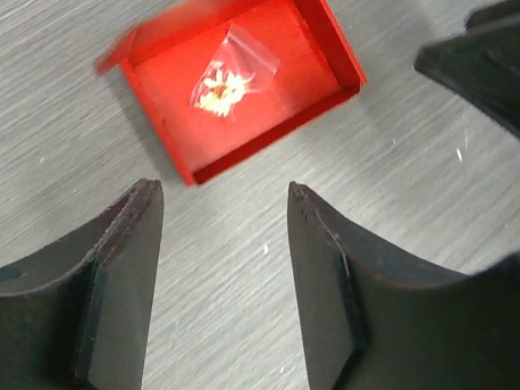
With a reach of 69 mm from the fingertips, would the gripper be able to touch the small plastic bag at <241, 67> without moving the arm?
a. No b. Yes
a

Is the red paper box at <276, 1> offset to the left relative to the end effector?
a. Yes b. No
b

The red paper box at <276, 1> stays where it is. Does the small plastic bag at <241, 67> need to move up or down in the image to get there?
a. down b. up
b

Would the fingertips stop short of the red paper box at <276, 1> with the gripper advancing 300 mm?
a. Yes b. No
b

